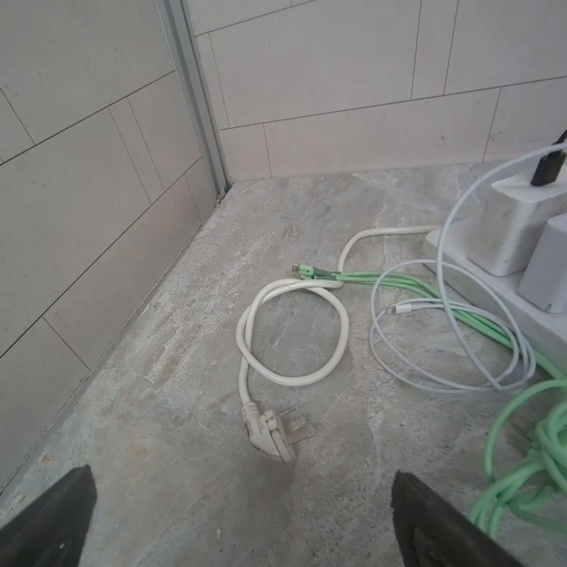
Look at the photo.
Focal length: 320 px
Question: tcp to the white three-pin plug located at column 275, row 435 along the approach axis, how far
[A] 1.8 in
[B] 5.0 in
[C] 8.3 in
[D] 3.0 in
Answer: D

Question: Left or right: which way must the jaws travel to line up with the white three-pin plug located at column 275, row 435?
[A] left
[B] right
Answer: B

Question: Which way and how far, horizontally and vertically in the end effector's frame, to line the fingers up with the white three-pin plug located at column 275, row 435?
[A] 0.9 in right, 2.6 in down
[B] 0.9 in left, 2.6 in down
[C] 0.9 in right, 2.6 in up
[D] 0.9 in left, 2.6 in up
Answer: A

